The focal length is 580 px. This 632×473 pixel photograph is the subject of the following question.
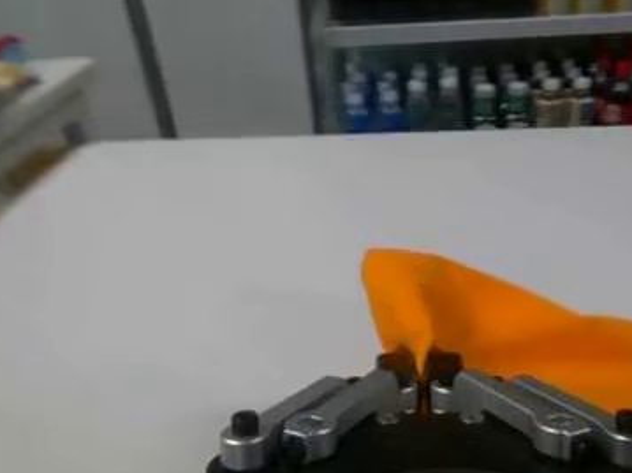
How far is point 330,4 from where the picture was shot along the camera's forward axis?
4.011 feet

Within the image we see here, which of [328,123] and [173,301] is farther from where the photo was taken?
[328,123]

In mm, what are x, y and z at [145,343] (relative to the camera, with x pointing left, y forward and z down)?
(105, 376, 66)

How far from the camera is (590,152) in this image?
501mm

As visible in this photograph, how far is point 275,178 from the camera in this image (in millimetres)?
532

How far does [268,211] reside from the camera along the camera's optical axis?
48.8cm

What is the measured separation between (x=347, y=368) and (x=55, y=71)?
790 millimetres

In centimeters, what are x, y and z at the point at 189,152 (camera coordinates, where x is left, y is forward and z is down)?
(12.5, 59.6, -8.5)

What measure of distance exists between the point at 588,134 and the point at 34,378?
1.614 ft

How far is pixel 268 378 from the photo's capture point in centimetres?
33.7

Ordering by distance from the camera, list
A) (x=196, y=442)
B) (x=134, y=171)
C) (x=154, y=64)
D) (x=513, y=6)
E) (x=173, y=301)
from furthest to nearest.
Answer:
(x=154, y=64)
(x=513, y=6)
(x=134, y=171)
(x=173, y=301)
(x=196, y=442)

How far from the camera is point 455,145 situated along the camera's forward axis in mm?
544

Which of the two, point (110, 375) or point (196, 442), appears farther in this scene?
point (110, 375)

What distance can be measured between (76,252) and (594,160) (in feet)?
1.438

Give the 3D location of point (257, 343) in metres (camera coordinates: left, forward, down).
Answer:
(0.034, 0.363, 0.065)

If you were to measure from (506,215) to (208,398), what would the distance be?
25.5 cm

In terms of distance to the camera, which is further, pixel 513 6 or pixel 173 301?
pixel 513 6

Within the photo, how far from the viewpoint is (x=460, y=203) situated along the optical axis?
0.460 m

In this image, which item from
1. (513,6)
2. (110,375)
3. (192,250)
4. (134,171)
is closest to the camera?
(110,375)

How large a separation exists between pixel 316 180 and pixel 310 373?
0.224m

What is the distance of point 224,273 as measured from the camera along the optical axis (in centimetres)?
42.5

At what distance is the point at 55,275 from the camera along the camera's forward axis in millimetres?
451

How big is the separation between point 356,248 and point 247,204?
4.68 inches
